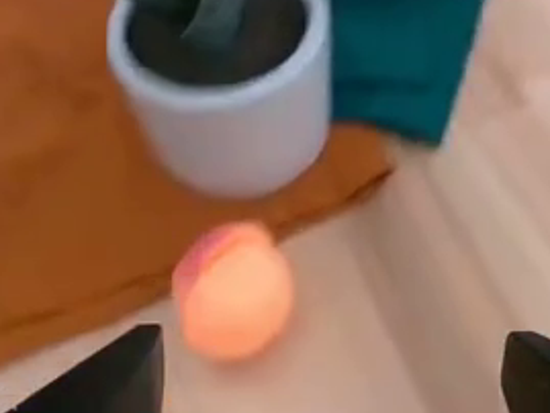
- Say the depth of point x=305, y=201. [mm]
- I'd estimate 324 millimetres.
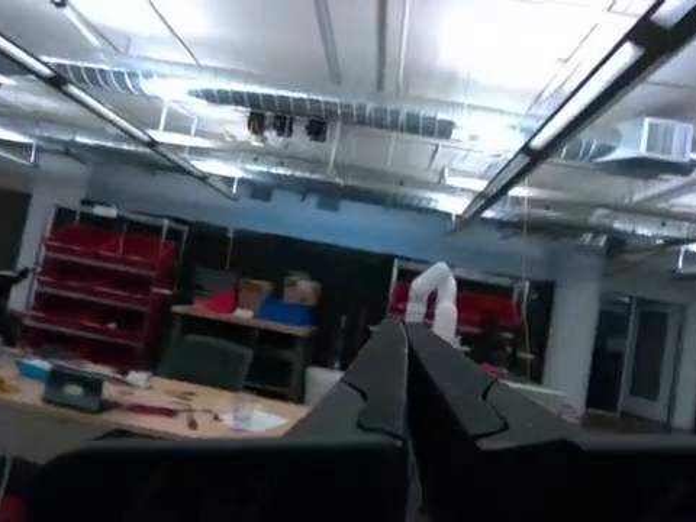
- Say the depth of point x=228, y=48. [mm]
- I'd estimate 3384 millimetres.
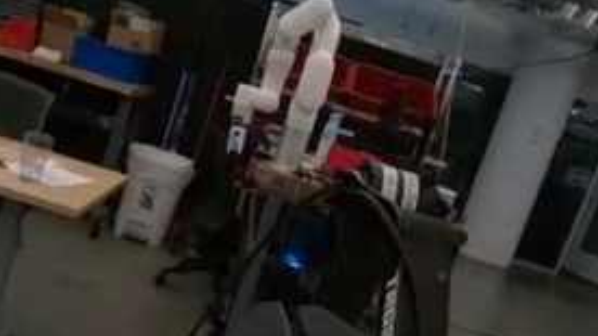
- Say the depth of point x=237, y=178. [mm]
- I'd estimate 2654 millimetres.
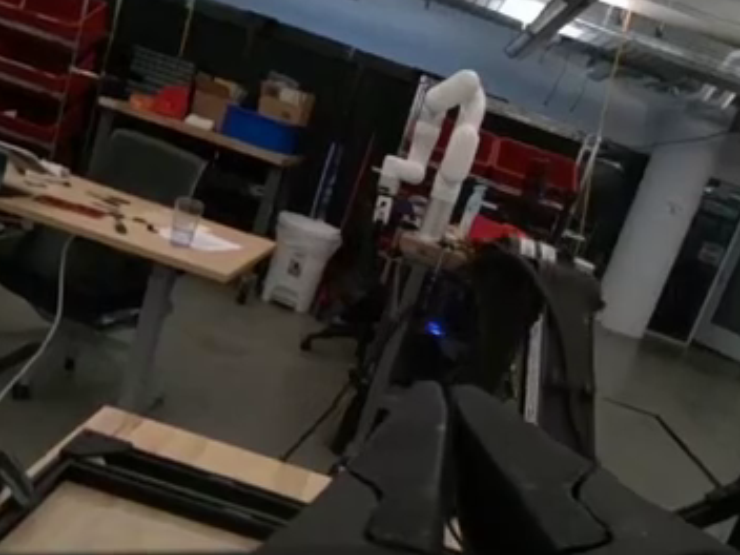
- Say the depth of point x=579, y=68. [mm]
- I'd estimate 5394 millimetres.
